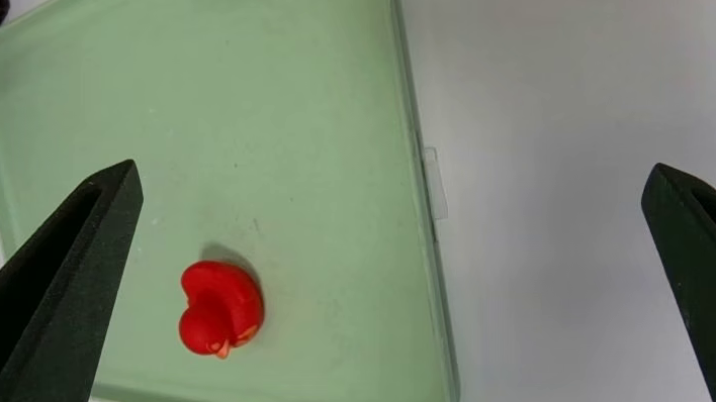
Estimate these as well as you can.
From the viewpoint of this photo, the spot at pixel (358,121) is 29.5 centimetres away.
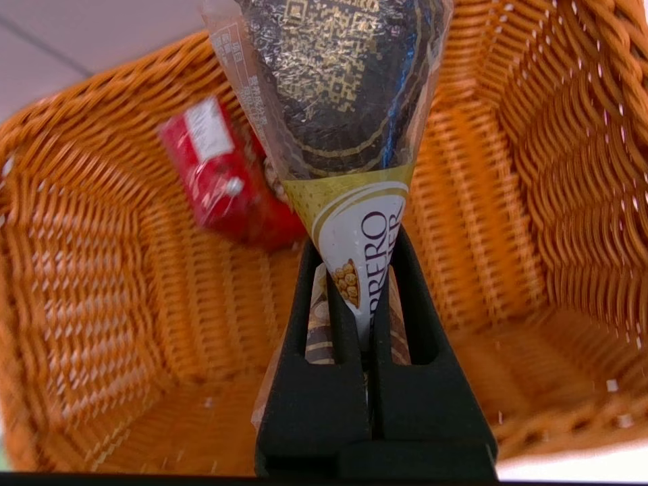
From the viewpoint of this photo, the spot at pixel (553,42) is 18.4 centimetres away.
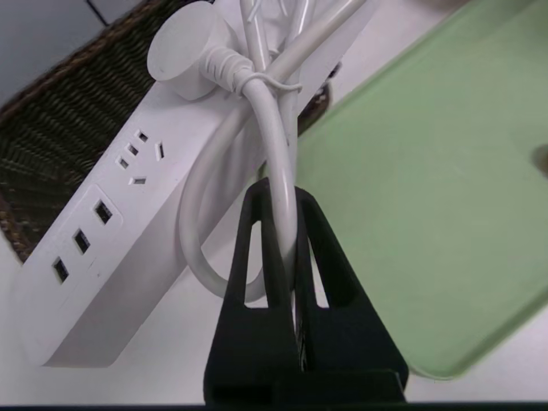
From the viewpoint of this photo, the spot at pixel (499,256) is 35.4 centimetres away.
